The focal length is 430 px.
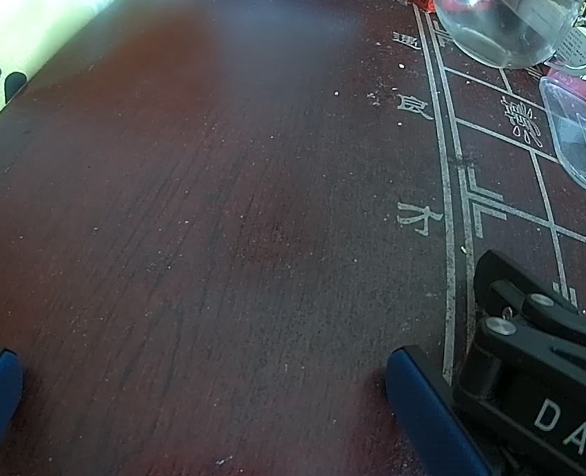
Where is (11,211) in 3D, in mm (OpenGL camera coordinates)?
(-116, 12, -150)

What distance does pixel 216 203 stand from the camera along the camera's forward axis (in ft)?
0.559

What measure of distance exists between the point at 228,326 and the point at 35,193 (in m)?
0.102

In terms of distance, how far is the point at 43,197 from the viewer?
15.6 centimetres

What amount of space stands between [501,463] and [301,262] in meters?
0.105

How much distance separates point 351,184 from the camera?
190 millimetres

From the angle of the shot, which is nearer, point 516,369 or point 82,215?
point 516,369

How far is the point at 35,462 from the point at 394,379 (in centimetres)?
11.4

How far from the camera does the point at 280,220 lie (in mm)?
171

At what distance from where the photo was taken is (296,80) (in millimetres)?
231

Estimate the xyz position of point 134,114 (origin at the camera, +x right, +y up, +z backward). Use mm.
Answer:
(-77, 62, -194)

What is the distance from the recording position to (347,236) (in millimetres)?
173

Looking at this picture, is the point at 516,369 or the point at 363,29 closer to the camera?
the point at 516,369

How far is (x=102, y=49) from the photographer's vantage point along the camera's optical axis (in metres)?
0.227

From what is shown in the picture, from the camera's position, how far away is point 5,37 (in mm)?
196

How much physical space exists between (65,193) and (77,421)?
96 millimetres

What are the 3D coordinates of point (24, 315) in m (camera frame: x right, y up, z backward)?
(-0.093, -0.028, -0.126)

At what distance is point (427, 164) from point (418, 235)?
0.047 metres

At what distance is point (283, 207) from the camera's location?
0.576 feet

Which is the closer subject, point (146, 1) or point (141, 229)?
point (141, 229)

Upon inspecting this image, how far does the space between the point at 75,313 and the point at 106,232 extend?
0.036 meters

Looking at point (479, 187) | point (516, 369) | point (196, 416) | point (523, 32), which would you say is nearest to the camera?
point (516, 369)

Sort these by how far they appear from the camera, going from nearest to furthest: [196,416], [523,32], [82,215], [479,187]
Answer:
1. [196,416]
2. [82,215]
3. [479,187]
4. [523,32]
